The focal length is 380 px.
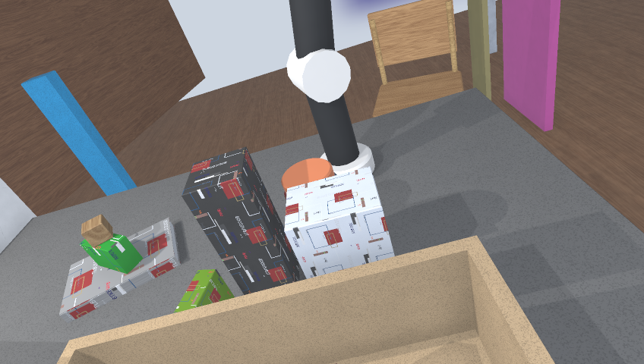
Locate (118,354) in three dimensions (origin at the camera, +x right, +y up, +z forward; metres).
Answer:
(-0.198, -0.168, 0.366)

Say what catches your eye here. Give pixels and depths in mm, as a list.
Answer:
- book [112, 283]: 586 mm
- box [241, 221]: 414 mm
- block [96, 230]: 576 mm

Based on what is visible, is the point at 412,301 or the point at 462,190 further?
the point at 462,190

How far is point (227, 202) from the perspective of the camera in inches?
15.69

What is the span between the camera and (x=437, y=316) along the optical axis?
36.8cm

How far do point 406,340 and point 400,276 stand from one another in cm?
9.8

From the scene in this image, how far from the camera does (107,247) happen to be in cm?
57.4

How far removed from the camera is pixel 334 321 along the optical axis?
361 millimetres

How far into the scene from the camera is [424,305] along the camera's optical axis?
35.8cm

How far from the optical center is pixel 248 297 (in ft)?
1.141

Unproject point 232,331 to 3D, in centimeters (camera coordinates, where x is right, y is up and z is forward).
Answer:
(-8.6, -14.3, 35.9)

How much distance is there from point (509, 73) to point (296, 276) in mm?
2368

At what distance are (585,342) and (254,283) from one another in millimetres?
349

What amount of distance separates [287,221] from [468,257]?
16.1 centimetres

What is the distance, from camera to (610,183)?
170.1cm

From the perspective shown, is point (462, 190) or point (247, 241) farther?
point (462, 190)

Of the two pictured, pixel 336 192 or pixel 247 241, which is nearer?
pixel 336 192

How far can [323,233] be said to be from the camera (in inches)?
13.40
